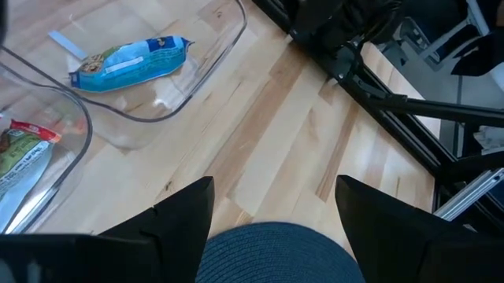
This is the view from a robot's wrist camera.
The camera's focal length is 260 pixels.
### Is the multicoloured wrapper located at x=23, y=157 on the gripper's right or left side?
For the multicoloured wrapper located at x=23, y=157, it's left.

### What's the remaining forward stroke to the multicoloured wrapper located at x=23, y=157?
8.3 cm.

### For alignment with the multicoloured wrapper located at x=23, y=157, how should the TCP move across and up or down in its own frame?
It's 19.0 cm left and 2.2 cm down.

